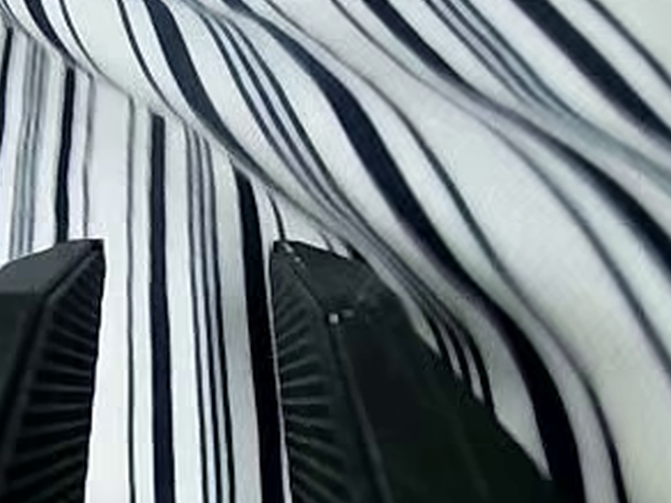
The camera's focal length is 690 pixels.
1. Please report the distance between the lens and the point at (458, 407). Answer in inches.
The point at (458, 407) appears at a camera distance of 2.6 in.
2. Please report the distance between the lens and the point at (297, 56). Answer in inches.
The point at (297, 56) appears at a camera distance of 4.9 in.
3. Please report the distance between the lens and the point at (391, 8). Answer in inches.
The point at (391, 8) appears at a camera distance of 4.9 in.
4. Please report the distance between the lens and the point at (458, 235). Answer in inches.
The point at (458, 235) appears at a camera distance of 4.1 in.
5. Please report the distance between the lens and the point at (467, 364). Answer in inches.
The point at (467, 364) appears at a camera distance of 4.0 in.
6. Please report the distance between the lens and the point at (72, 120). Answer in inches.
The point at (72, 120) appears at a camera distance of 5.4 in.
